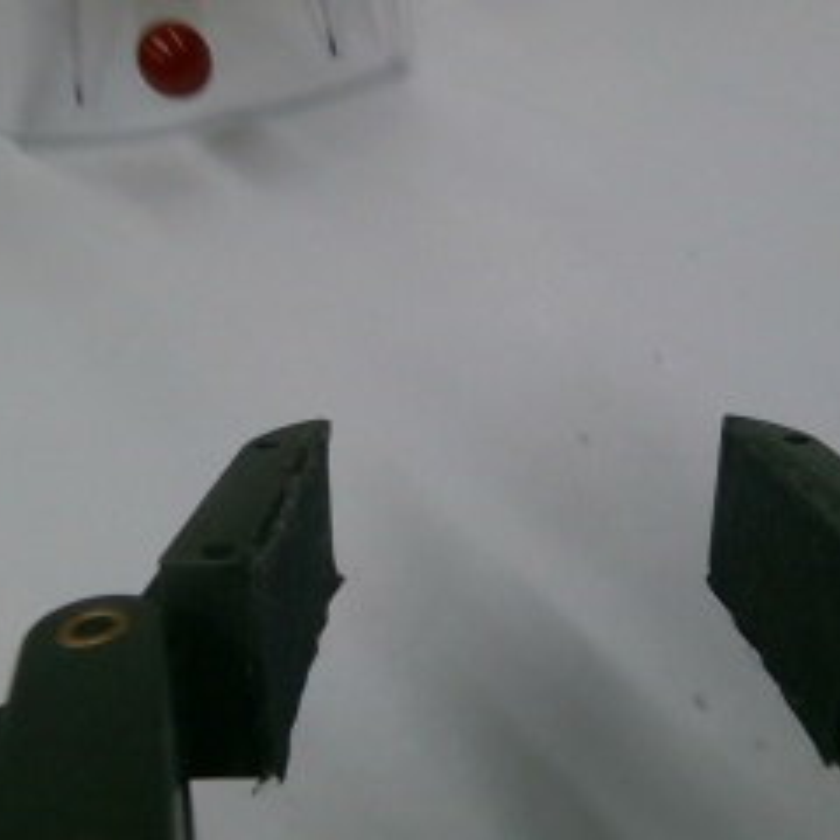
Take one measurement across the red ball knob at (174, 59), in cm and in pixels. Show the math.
Actual span ≈ 1.7 cm
Opposite edges: (138, 59), (211, 59)
Apparent span = 211 - 138 = 73 px
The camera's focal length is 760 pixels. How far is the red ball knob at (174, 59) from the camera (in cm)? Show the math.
Distance = focal length * actual span / apparent span = 760 * 1.7 / 73 = 17.7 cm
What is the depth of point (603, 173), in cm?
19.5
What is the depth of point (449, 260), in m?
0.183
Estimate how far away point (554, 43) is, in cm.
22.5
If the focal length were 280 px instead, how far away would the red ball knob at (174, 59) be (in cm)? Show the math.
Distance = focal length * actual span / apparent span = 280 * 1.7 / 73 = 6.5 cm
